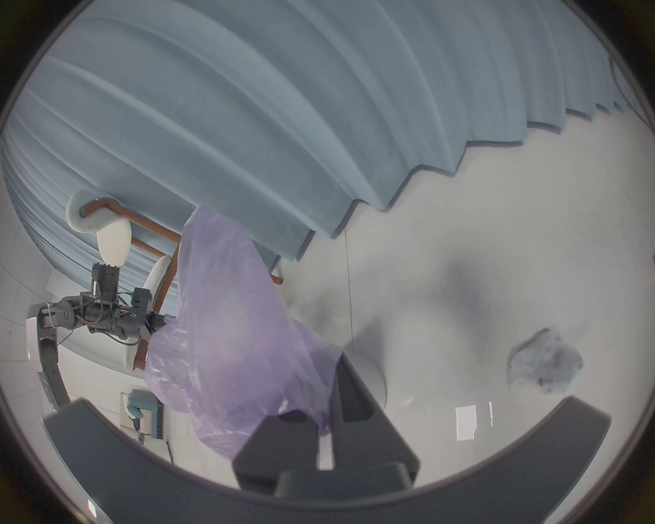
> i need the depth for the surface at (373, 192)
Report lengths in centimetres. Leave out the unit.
40.4
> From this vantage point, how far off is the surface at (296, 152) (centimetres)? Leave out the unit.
38.1
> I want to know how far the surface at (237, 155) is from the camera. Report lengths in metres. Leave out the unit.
0.318
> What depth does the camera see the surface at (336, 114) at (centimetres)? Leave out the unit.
26.6
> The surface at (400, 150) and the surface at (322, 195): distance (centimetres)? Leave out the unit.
23.9
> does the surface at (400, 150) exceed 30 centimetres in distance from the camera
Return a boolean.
True
